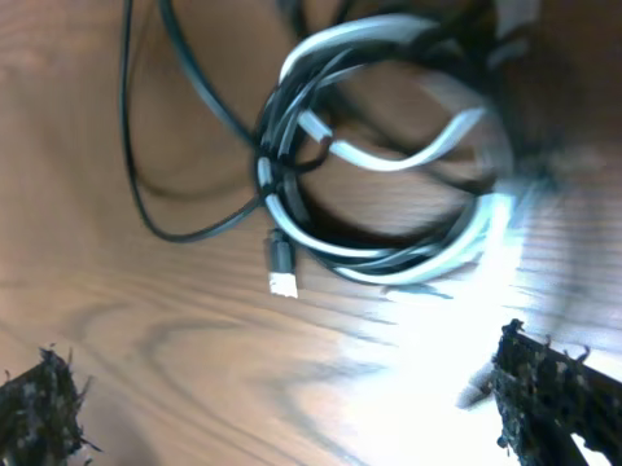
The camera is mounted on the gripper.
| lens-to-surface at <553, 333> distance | 17.1 cm. |
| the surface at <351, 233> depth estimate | 20.4 cm. |
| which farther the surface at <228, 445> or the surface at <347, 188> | The surface at <228, 445>. |
